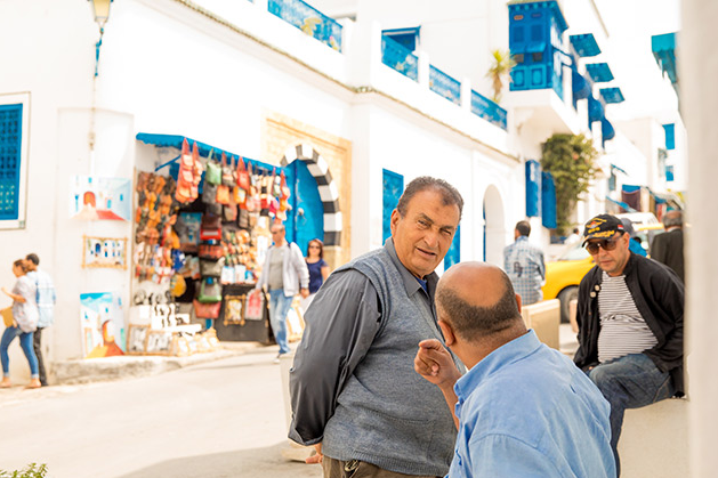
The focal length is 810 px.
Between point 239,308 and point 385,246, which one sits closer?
point 385,246

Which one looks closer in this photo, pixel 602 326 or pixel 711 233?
pixel 711 233

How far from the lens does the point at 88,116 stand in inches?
409

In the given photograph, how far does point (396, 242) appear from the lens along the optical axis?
3.00m

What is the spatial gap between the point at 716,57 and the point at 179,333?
35.2ft

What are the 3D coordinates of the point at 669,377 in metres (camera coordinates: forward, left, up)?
(4.81, -1.81, -0.80)

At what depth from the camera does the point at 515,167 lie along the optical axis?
25198 mm

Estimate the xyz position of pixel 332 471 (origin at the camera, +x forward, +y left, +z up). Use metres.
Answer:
(2.79, 0.09, -0.80)

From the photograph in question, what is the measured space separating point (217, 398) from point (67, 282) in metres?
2.93

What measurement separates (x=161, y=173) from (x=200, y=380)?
321cm

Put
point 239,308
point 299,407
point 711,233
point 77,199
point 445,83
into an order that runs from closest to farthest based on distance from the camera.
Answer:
1. point 711,233
2. point 299,407
3. point 77,199
4. point 239,308
5. point 445,83

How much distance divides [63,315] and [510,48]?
1712 cm

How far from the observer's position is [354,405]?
9.07 ft

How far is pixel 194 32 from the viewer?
11910 mm

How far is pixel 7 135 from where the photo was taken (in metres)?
10.8

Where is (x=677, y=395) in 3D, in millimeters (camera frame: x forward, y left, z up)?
(5070, -1954, -960)

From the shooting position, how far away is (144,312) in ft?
35.3

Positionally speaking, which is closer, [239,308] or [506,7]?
[239,308]

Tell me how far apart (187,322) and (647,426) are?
7.54 metres

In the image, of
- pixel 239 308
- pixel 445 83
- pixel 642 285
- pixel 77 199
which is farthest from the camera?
pixel 445 83

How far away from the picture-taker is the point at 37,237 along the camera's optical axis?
1044 centimetres

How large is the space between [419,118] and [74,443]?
13.2 meters

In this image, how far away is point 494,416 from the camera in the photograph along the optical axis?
178cm
